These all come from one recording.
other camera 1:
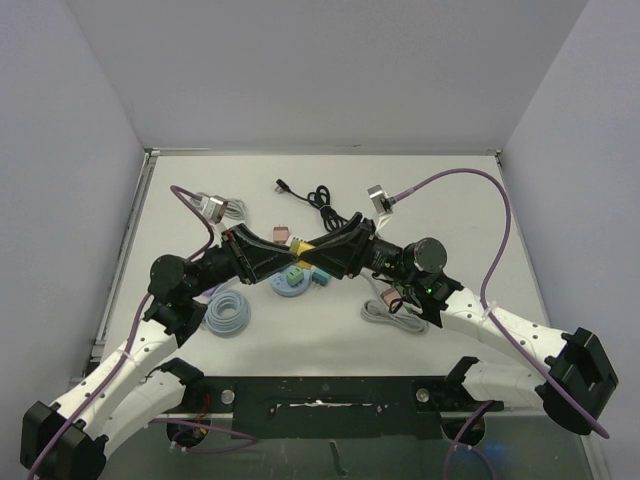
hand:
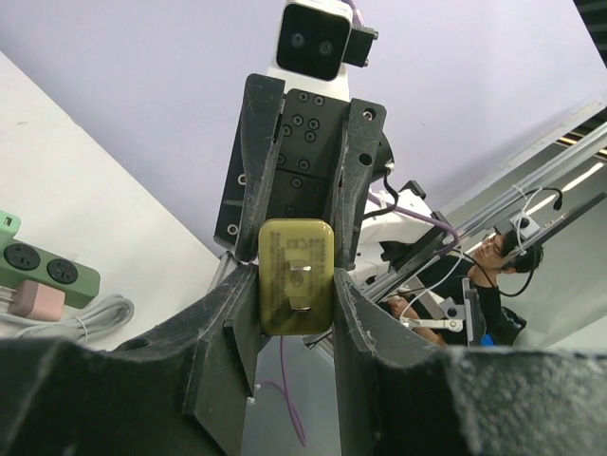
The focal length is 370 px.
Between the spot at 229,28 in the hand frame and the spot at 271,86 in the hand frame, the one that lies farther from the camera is the spot at 229,28 in the hand frame.
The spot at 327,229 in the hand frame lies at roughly 12.6 centimetres from the camera.
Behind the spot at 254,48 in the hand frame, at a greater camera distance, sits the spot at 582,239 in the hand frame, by 204.7 centimetres.
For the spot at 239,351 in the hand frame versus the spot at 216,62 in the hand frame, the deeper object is the spot at 216,62 in the hand frame.
